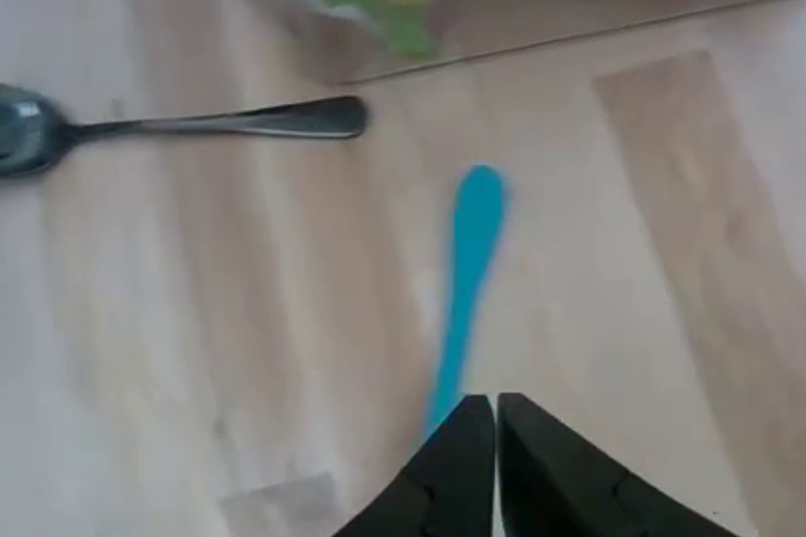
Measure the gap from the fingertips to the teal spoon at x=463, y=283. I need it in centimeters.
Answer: About 11.7 centimeters straight-line.
